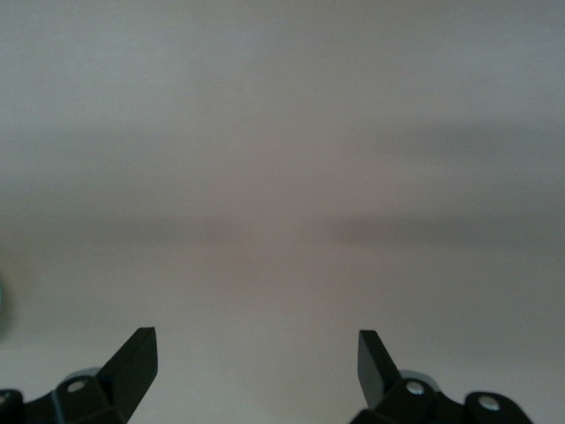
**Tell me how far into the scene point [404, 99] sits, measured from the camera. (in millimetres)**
about 333 millimetres

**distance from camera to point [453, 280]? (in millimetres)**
about 394 millimetres

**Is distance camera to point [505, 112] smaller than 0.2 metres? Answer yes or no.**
no

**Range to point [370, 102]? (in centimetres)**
about 33.6 centimetres

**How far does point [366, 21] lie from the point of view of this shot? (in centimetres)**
about 31.3 centimetres

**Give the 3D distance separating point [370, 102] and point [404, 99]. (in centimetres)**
about 3.3 centimetres

